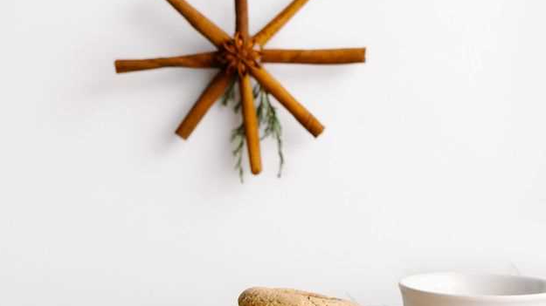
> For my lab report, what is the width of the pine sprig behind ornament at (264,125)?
I'd estimate 3.2 cm.
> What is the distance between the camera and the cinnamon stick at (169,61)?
Depth: 93.5 cm.
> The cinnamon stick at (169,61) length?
I'd say 6.5 cm.
